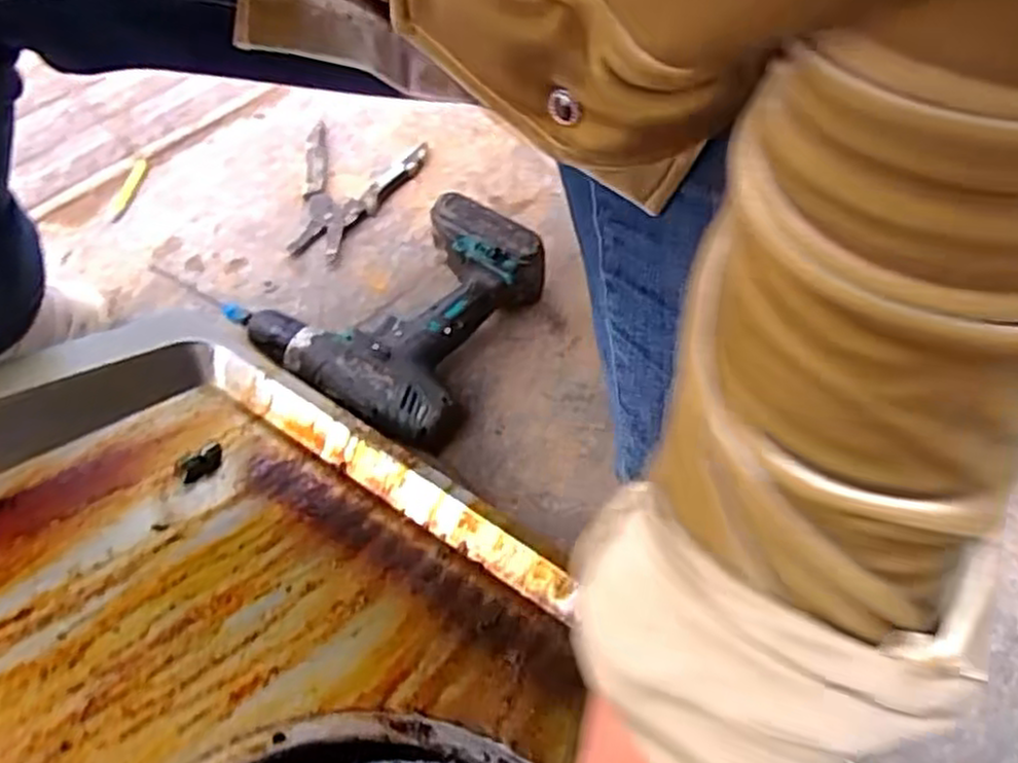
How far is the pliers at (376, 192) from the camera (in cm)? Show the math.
Edge pixels: (321, 120), (293, 257)
Real span across the view ~ 13.5 cm
Span in the image = sqrt((321 - 293)**2 + (257 - 120)**2) = 140 px
Focal length ~ 770 px
Distance from the camera = focal length * real span / span in the image = 770 * 13.5 / 140 = 74.2 cm
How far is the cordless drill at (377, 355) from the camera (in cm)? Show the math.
Edge pixels: (153, 266), (442, 447)
Real span across the view ~ 29.1 cm
Span in the image = sqrt((442 - 153)**2 + (447 - 266)**2) = 341 px
Distance from the camera = focal length * real span / span in the image = 770 * 29.1 / 341 = 65.7 cm
